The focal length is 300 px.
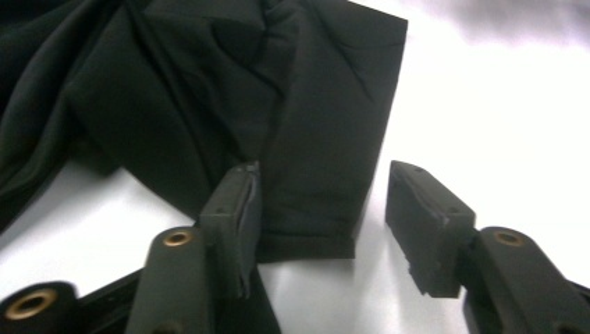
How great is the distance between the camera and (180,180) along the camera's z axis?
106 millimetres

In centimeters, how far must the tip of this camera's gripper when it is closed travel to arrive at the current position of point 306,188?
0.9

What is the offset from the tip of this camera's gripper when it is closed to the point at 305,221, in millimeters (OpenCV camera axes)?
(-6, 11, -14)

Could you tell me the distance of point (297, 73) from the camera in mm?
138

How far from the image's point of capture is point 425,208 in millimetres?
75

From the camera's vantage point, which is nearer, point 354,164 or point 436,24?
point 354,164

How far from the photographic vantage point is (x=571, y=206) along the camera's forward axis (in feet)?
0.439

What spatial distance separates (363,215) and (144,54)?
0.373ft

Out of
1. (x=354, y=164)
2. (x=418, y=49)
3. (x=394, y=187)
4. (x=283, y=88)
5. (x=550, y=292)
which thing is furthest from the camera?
(x=418, y=49)

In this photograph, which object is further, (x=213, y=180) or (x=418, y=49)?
(x=418, y=49)

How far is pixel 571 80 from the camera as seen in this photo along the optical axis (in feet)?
0.592

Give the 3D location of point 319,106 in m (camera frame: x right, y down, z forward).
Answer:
(0.010, -0.026, 0.130)

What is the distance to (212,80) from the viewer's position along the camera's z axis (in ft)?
0.443

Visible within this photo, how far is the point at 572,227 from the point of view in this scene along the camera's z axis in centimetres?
12.9

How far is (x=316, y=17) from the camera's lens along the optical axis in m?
0.172

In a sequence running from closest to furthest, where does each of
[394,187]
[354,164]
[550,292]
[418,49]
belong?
[550,292]
[394,187]
[354,164]
[418,49]

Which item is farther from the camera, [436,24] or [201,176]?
[436,24]

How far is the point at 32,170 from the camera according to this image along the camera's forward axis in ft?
0.333

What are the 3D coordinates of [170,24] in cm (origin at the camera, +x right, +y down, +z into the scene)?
(-5.7, -6.6, 13.8)

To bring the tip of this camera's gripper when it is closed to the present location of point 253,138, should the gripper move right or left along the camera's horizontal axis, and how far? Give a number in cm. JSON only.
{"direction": "left", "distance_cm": 2.6}

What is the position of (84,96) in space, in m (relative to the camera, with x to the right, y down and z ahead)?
(-0.074, -0.025, 0.105)

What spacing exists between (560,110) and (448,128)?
0.073m

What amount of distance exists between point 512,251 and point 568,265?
90 millimetres

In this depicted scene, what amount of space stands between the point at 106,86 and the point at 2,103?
0.044 metres

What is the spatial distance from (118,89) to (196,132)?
32 millimetres

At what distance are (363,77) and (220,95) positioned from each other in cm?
7.2

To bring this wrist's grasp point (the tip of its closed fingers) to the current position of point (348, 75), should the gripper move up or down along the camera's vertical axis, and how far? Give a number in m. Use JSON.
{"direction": "up", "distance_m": 0.053}
